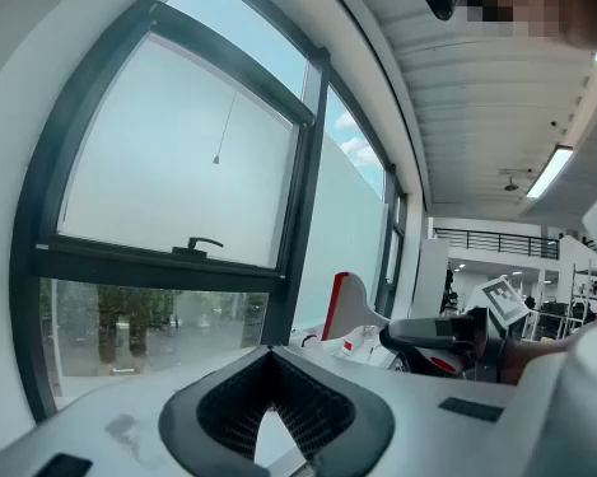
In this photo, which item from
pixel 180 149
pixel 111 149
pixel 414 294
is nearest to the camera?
pixel 111 149

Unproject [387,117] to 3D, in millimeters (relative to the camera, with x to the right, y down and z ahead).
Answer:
(901, -1187, 1706)

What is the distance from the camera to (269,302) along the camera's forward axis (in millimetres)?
888

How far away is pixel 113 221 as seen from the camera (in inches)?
14.91

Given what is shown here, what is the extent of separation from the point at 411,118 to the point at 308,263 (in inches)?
75.46

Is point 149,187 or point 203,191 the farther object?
point 203,191

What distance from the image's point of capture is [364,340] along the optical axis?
154.9 centimetres

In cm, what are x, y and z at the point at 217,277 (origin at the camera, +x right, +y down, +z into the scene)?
(-27.5, 13.4, 60.4)

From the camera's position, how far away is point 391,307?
2803mm

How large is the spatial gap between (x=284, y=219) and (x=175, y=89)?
671mm

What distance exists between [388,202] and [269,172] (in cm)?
197.8

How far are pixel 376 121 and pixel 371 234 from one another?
1161mm

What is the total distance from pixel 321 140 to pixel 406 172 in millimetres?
2102

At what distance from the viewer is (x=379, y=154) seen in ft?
6.856

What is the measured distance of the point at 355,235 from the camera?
1.665 m

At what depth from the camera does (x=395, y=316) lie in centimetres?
276.5

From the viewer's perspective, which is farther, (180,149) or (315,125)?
(315,125)

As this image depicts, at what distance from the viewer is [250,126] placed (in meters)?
0.735

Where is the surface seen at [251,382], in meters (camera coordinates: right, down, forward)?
(-0.021, 0.072, 0.079)

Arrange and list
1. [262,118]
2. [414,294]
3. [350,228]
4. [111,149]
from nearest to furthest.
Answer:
1. [111,149]
2. [262,118]
3. [350,228]
4. [414,294]

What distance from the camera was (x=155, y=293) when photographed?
0.530 meters

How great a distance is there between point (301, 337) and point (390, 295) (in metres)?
2.347

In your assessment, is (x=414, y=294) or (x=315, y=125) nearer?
(x=315, y=125)
